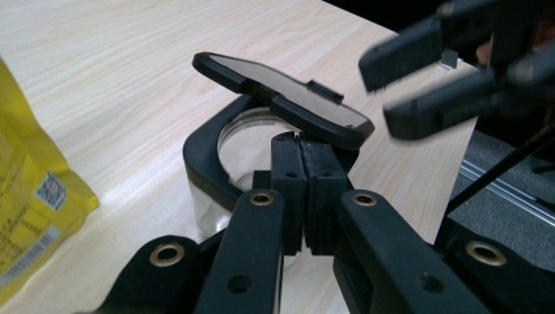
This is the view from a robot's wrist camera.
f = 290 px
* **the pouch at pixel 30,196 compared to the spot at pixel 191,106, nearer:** The pouch at pixel 30,196.
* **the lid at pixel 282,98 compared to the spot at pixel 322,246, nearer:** The spot at pixel 322,246.
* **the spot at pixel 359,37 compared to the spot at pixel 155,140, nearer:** The spot at pixel 155,140.
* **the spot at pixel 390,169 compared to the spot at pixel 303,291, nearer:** The spot at pixel 303,291.
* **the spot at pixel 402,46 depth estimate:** 134 millimeters.
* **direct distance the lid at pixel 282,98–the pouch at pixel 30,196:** 137 millimeters.
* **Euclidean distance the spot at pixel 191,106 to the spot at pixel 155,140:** 51 millimeters.
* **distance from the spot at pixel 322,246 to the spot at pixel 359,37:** 385 millimeters.
